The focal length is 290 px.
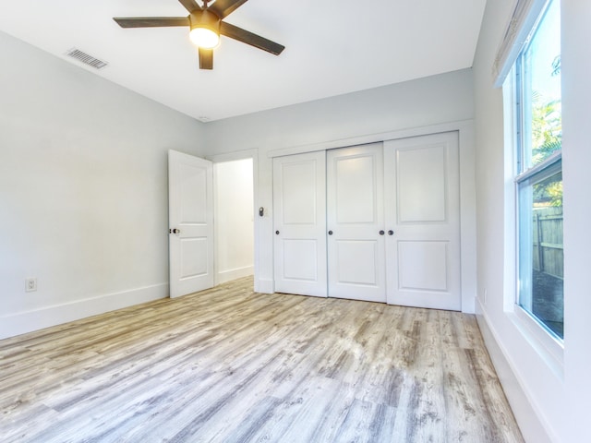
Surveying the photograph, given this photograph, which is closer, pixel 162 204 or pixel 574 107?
pixel 574 107

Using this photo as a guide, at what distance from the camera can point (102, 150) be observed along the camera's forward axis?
323 centimetres

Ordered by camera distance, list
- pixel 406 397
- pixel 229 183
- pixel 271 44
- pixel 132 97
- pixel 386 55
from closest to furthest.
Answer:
pixel 406 397 < pixel 271 44 < pixel 386 55 < pixel 132 97 < pixel 229 183

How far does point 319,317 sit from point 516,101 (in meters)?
2.34

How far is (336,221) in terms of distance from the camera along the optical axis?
12.3ft

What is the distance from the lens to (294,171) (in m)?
3.98

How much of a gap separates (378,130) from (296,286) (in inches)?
89.8

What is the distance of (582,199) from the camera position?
782mm

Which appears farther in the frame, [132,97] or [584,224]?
[132,97]

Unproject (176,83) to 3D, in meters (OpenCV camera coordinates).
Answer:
(-1.39, -1.62, 3.36)

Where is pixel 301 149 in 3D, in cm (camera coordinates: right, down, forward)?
(8, -97, 389)

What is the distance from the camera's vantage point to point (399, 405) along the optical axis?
4.80 feet

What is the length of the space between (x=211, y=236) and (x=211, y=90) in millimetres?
2081

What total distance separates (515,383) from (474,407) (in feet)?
0.76

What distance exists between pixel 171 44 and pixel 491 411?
353 cm

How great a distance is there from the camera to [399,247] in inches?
132

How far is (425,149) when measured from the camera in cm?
326

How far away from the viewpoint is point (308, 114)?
3.88m

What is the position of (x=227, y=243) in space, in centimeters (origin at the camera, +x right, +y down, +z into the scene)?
(-118, 38, 498)

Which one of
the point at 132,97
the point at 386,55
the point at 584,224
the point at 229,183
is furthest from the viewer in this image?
the point at 229,183

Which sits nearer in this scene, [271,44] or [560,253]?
[560,253]

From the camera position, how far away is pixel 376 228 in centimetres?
351

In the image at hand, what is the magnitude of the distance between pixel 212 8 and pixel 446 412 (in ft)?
9.01
